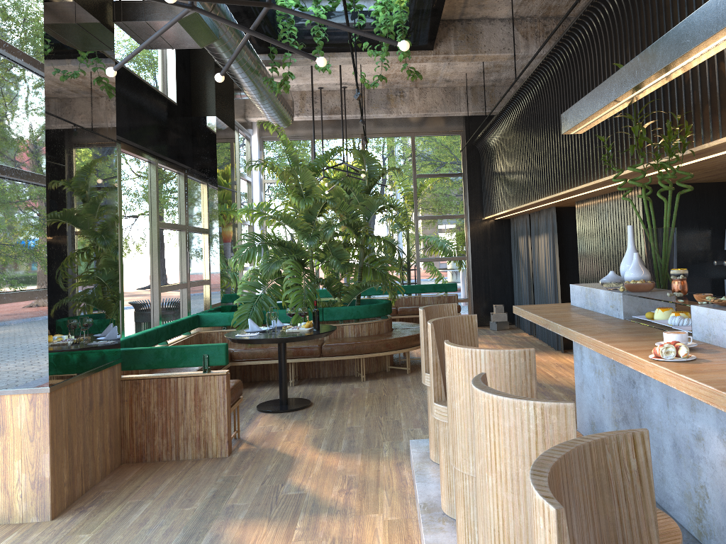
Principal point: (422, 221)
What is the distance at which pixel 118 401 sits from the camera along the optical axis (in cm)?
467

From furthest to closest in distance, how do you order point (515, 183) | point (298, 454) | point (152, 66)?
point (515, 183), point (152, 66), point (298, 454)

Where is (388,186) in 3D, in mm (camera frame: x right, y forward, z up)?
(-607, 11154, 622)

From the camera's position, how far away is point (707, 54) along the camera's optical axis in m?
2.79

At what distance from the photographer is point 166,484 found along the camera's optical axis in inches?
166

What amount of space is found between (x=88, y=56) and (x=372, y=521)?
11.9 ft

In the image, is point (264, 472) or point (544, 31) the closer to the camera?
point (264, 472)

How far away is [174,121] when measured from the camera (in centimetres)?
715

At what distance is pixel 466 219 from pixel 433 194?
80 centimetres

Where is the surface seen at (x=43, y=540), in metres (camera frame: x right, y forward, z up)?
(-2.07, 3.43, -1.74)

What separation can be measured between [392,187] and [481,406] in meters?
10.6

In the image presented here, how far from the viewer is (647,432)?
1.26m

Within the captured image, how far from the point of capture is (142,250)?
6415mm

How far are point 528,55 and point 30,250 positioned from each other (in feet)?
20.5

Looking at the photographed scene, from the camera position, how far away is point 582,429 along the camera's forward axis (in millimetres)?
4456

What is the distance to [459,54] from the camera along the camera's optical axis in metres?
8.07

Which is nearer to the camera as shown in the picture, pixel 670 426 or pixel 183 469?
pixel 670 426

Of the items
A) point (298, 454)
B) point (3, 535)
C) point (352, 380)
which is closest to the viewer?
point (3, 535)

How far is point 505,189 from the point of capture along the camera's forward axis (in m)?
9.93

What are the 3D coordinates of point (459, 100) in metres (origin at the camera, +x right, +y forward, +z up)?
(0.67, 11.46, 2.21)

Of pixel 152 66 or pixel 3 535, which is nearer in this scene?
pixel 3 535

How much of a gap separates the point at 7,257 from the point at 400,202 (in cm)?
870

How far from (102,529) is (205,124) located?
17.3 feet
